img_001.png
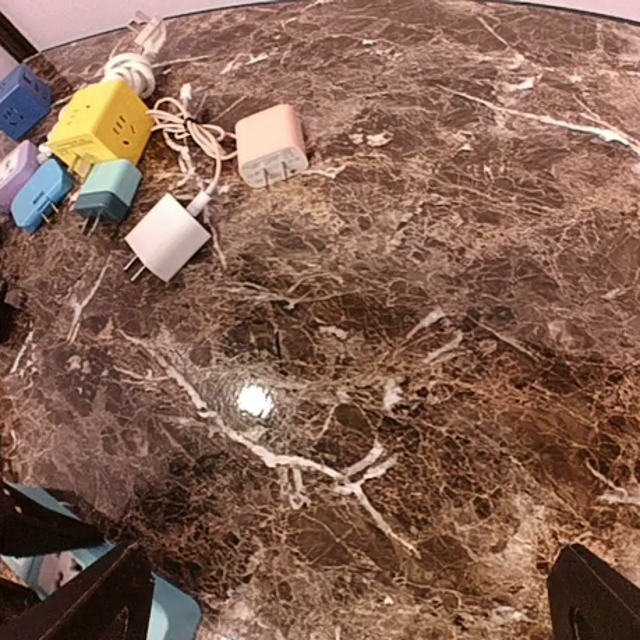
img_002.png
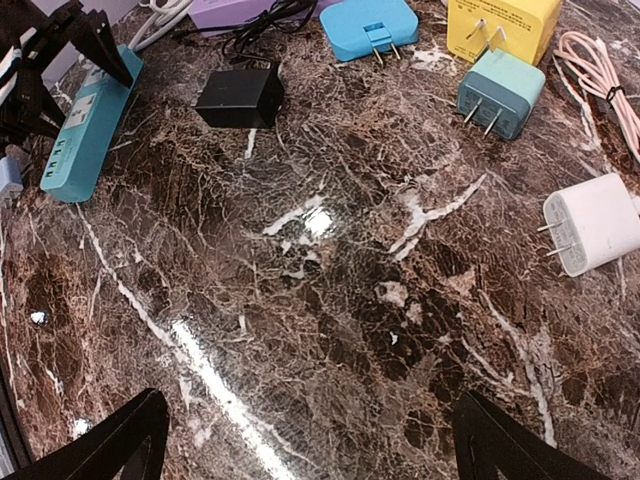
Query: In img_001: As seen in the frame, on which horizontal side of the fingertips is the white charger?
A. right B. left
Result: B
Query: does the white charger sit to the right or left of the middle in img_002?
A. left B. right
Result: B
